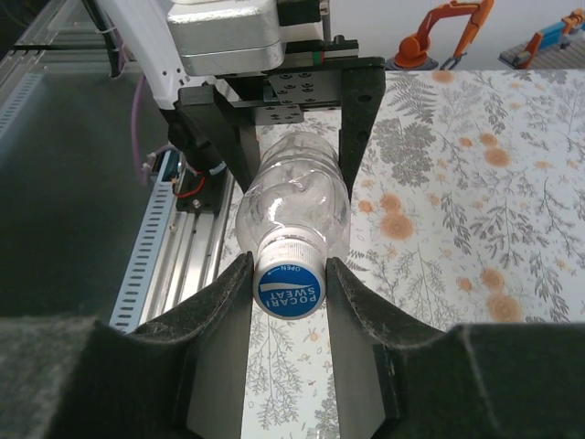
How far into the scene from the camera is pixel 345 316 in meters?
0.097

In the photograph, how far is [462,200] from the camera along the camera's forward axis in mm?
546

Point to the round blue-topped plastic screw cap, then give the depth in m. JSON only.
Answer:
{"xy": [290, 288], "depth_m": 0.137}

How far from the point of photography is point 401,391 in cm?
5.5

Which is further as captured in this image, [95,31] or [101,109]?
[95,31]

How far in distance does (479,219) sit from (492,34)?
1.436ft

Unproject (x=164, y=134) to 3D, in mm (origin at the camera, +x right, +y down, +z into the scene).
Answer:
(-242, -154, 664)

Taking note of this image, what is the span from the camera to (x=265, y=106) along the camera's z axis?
0.235 metres

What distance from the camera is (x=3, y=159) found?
2.150 feet

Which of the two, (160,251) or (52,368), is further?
(160,251)

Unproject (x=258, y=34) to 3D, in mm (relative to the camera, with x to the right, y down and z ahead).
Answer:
(-13, -68, 132)

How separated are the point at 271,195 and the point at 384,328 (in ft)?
0.371

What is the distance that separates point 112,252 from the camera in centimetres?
53.5

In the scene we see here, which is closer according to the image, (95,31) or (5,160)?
(5,160)

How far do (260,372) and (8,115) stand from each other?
72.8cm

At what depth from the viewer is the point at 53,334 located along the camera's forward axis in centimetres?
3.4

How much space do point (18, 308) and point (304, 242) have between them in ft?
1.752

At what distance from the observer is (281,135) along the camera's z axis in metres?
0.634
